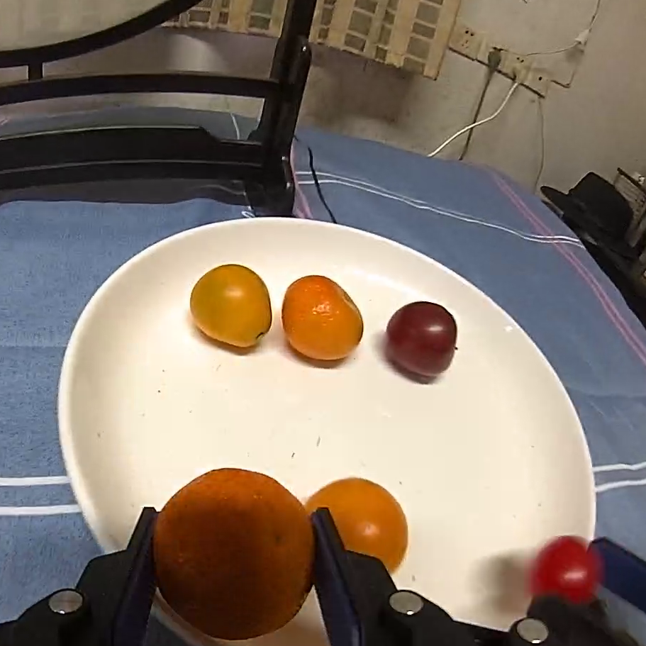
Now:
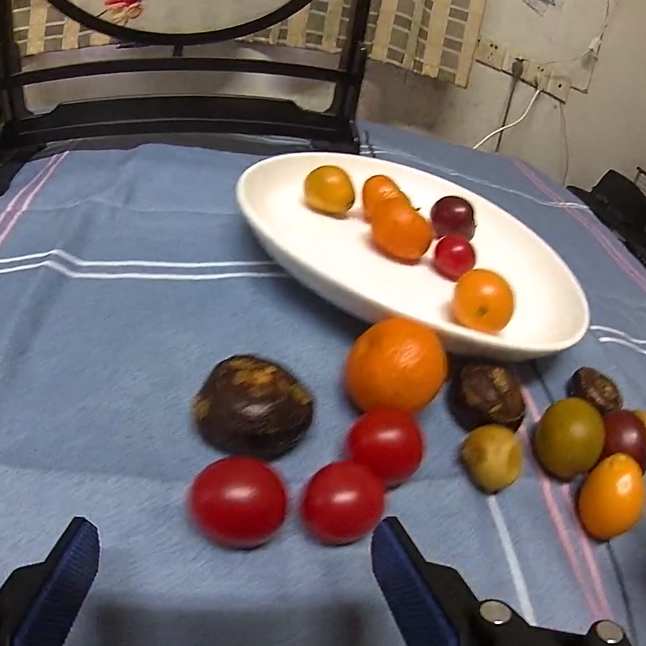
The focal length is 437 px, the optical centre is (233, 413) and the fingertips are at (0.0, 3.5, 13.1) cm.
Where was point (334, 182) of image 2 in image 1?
[238, 298]
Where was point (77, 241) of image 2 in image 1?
out of view
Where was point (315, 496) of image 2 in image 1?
out of view
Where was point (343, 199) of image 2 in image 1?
[252, 325]
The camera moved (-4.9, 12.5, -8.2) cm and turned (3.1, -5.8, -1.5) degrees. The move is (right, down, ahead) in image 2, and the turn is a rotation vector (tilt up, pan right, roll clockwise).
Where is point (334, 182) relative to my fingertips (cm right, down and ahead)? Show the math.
Same point in image 1: (238, 298)
Lens distortion: too large to triangulate
Estimated depth ≈ 27.4 cm
Right of the camera ≈ 7.2 cm
Down from the camera ≈ -16.4 cm
Offset = (right, down, depth) - fingertips = (7.2, -16.4, 27.4) - (0.0, 3.5, 13.1) = (7.2, -19.9, 14.3) cm
Would closing now pinch that exact spot? no
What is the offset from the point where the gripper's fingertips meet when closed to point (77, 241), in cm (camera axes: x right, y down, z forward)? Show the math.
Same point in image 1: out of view, so can't triangulate
Estimated depth ≈ 25.8 cm
Right of the camera ≈ -10.2 cm
Down from the camera ≈ -11.3 cm
Offset = (right, down, depth) - fingertips = (-10.2, -11.3, 25.8) - (0.0, 3.5, 13.1) = (-10.2, -14.8, 12.7) cm
Would closing now pinch that exact spot? no
